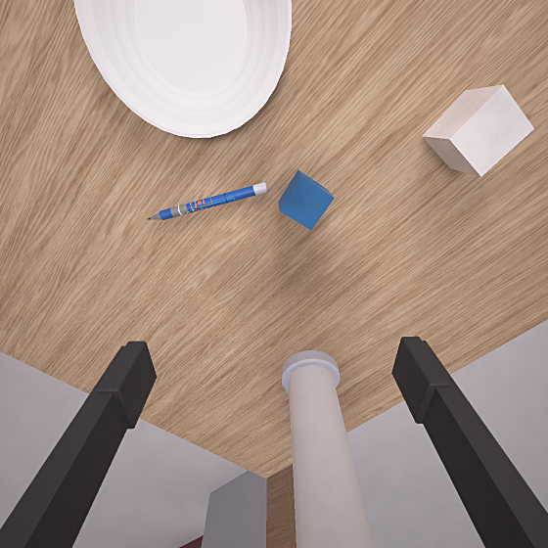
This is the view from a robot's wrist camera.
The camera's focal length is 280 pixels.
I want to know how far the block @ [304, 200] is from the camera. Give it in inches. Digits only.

10.7

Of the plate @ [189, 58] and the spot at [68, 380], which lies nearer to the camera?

plate @ [189, 58]

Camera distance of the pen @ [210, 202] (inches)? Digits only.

11.9

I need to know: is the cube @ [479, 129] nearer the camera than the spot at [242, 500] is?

yes

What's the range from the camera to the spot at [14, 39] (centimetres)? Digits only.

24.2

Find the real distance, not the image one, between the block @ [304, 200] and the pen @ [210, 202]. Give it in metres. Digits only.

0.103

